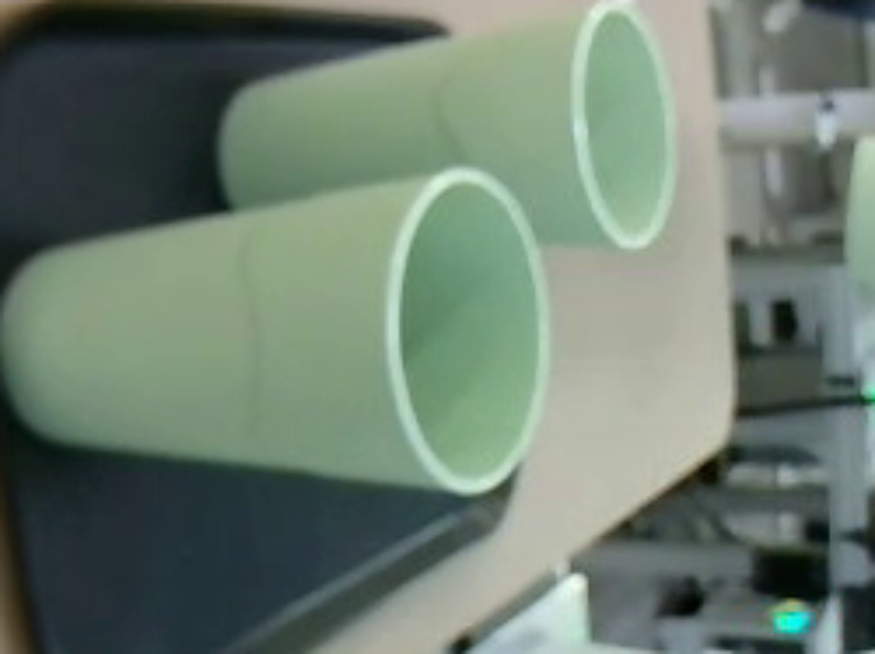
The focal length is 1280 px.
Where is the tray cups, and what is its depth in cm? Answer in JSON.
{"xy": [281, 323], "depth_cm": 31.9}
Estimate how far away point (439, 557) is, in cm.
61.3
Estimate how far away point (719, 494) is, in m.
3.00
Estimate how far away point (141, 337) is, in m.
0.35
